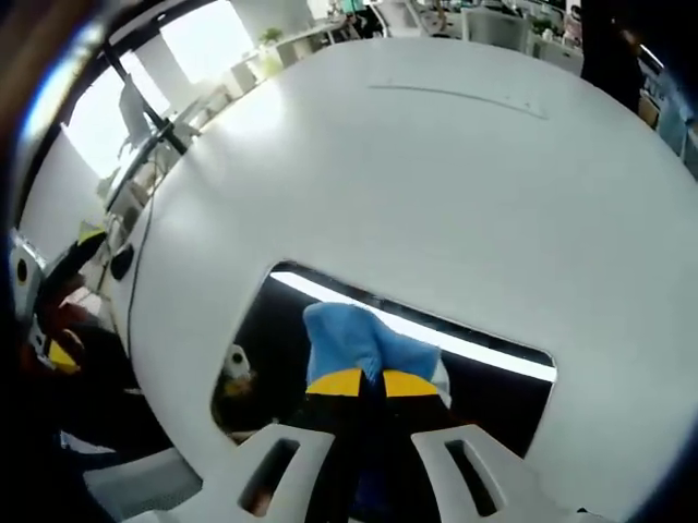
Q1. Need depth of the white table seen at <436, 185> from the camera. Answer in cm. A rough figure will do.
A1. 19 cm

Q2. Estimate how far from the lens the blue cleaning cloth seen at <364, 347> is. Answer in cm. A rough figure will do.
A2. 11 cm

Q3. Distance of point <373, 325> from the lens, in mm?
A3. 122 mm

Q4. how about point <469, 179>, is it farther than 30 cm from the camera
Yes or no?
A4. no

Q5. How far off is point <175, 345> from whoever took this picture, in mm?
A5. 181 mm

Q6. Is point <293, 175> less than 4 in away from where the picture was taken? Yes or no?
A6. no

